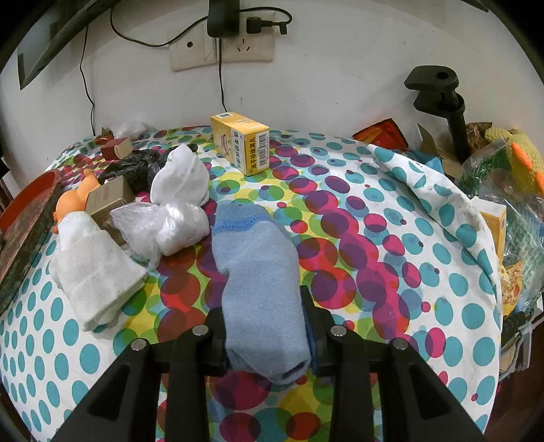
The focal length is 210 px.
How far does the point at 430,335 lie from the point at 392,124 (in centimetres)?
28.5

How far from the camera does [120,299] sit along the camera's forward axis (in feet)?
0.355

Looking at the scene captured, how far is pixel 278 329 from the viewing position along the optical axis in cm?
7.5

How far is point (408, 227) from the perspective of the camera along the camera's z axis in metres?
0.169

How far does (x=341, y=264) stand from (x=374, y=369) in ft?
0.294

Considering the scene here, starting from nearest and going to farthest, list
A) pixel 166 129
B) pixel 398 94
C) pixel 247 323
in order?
pixel 247 323 → pixel 398 94 → pixel 166 129

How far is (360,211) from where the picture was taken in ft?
0.594

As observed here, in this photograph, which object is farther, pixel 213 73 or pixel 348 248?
pixel 213 73

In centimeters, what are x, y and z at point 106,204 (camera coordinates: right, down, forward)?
(-13.0, -2.4, 12.9)

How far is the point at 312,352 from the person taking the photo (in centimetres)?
6.9

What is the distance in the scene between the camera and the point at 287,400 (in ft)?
0.289

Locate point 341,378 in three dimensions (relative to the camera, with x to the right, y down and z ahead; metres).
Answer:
(0.022, 0.044, 0.050)

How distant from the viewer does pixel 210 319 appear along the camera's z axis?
83 mm

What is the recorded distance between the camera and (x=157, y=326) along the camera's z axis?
11.5cm

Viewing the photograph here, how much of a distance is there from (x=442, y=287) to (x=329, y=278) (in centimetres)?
10.6

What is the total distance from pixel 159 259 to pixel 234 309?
91 millimetres

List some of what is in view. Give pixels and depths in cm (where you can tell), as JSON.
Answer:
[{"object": "spotted tablecloth", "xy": [391, 237], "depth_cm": 16.1}, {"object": "white cloth", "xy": [99, 275], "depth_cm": 9.7}, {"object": "orange toy", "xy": [73, 200]}]

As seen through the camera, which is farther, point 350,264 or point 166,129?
point 166,129
